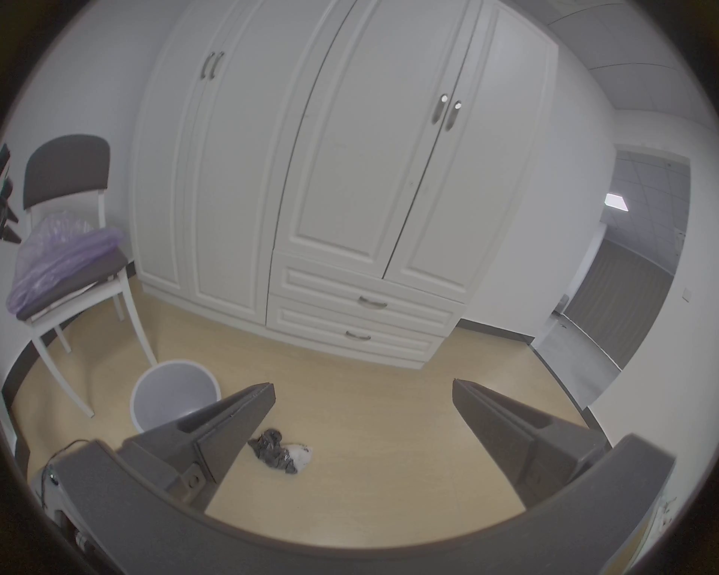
the spot at (441,271) farther than the spot at (297,206) by ... 12 cm
the spot at (501,263) depth (from camera) ... 128 cm
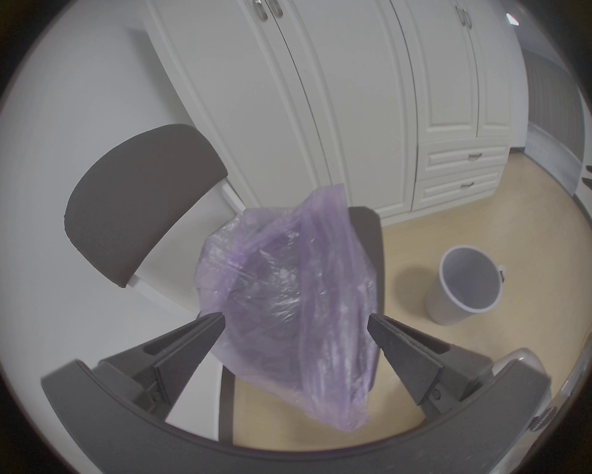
the spot at (177,259) farther than the spot at (306,349) by ... 36 cm
the spot at (224,356) depth (from camera) ... 16 cm
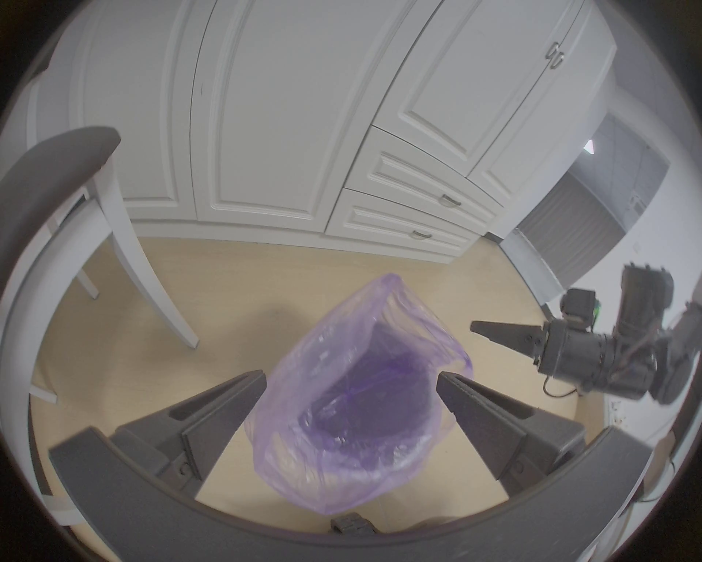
the spot at (384,251) farther than the spot at (178,254) by ... 36 cm
the spot at (245,226) depth (from camera) ... 53 cm
